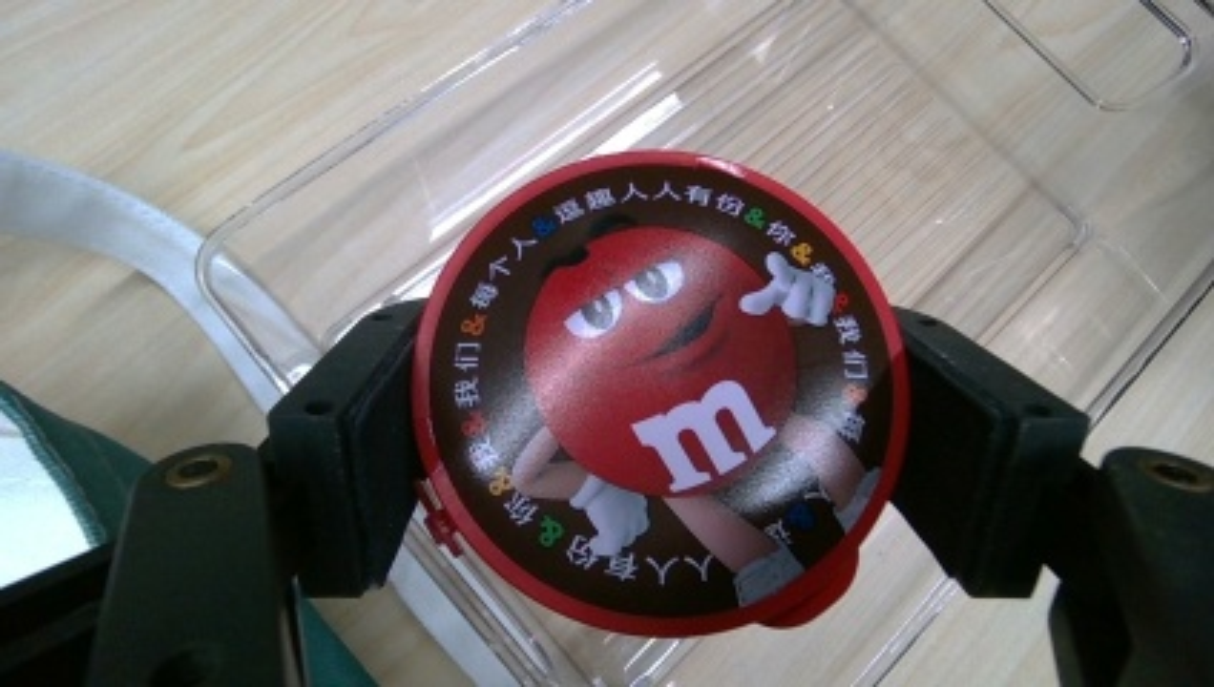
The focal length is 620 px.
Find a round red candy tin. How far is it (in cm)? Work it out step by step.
Position in the image: (659, 364)
Opposite edges: (413, 393), (906, 393)
Span in the image = 906 - 413 = 493 px
Actual span ~ 5.6 cm
Distance = focal length * actual span / span in the image = 620 * 5.6 / 493 = 7.0 cm
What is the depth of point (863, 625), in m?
0.203
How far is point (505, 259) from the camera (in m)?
0.073
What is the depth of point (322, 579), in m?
0.071
